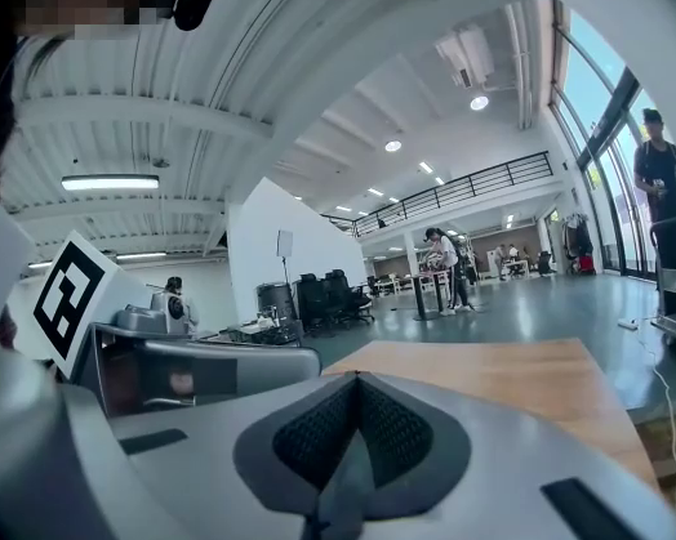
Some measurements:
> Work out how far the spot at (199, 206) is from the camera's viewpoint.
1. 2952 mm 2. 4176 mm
1. 2952 mm
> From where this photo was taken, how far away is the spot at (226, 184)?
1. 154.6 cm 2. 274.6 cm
2. 274.6 cm
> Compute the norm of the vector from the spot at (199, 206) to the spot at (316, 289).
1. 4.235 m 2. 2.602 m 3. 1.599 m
2. 2.602 m
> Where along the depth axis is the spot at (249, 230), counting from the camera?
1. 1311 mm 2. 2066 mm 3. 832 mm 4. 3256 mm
4. 3256 mm
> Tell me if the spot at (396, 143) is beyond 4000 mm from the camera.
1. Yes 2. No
1. Yes
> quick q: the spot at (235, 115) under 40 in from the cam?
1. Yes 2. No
2. No
